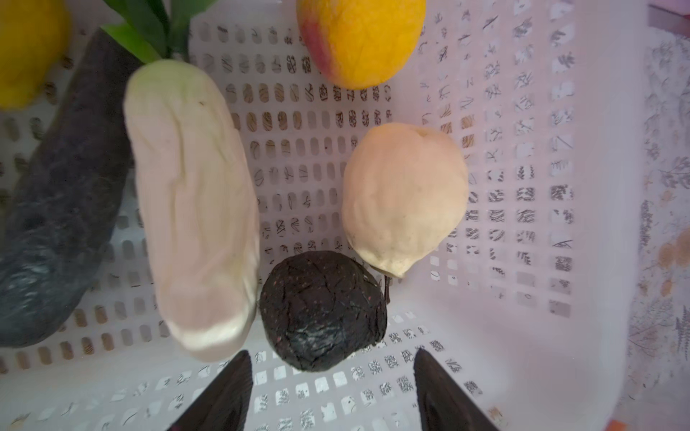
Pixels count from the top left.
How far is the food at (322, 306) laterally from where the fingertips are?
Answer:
0.5 cm left
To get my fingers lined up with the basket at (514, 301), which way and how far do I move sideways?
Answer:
9.6 cm right
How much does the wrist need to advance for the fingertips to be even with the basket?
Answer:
3.5 cm
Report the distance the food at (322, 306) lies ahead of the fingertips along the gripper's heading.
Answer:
2.6 cm
